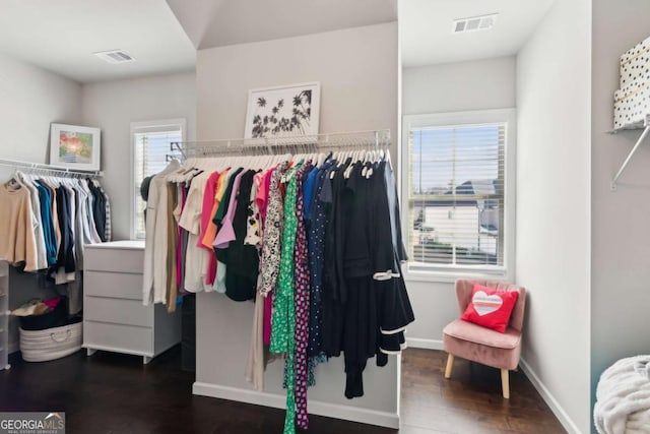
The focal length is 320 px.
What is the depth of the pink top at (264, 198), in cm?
175.3
